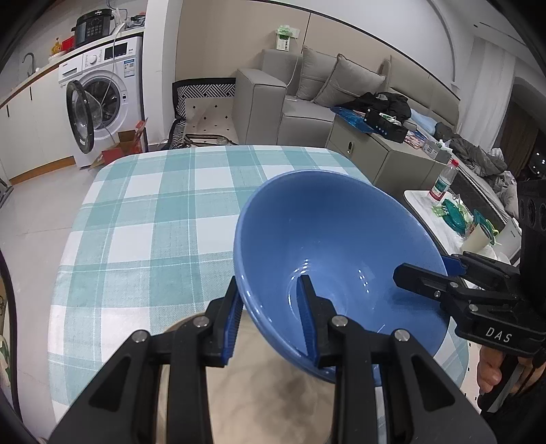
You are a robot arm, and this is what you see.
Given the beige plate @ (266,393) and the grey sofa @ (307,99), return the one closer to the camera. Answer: the beige plate
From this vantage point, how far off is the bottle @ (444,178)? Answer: 598 mm
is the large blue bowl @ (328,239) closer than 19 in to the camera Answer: yes
